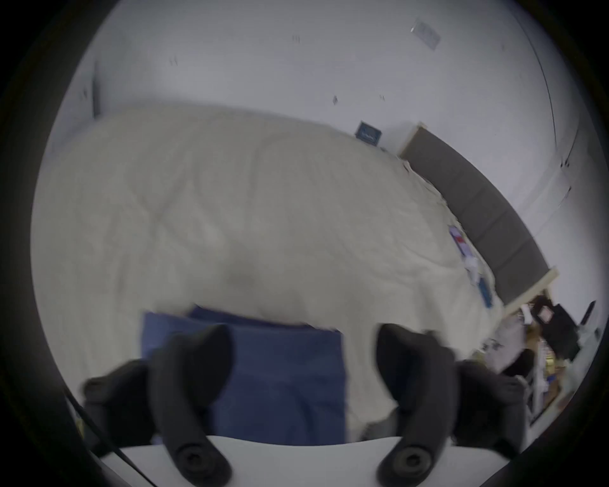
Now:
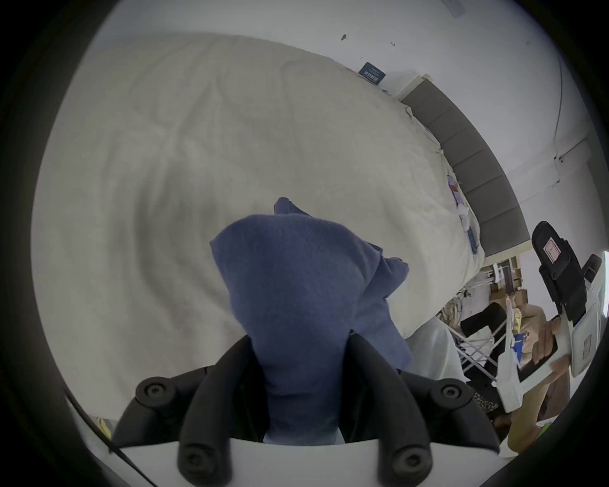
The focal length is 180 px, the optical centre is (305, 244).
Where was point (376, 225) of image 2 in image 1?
[324, 302]
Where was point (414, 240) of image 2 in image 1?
[385, 313]
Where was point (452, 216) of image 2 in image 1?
[454, 272]
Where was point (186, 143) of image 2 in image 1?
[158, 227]
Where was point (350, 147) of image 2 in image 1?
[310, 221]
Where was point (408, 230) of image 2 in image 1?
[375, 303]
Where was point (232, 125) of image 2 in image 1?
[195, 212]
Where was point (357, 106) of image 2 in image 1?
[337, 173]
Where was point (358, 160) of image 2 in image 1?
[316, 233]
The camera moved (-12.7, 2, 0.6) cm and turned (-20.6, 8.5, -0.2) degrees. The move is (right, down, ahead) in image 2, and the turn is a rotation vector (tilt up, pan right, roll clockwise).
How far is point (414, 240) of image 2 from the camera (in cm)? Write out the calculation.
In image 1: (385, 313)
Lens distortion: too large to triangulate
Estimated depth ≈ 32.5 cm
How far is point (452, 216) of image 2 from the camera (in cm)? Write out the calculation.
In image 1: (454, 272)
Lens distortion: too large to triangulate
Estimated depth ≈ 51.5 cm
